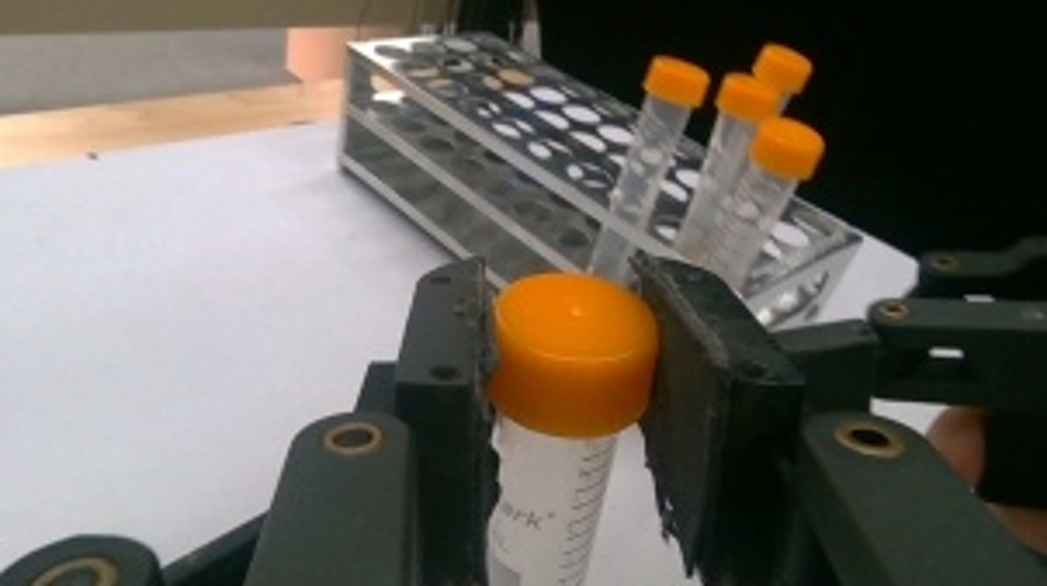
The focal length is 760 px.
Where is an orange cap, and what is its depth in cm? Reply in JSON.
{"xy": [573, 351], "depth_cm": 7.9}
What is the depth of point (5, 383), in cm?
25.7
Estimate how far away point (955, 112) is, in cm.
93.9
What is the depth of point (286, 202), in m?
0.388
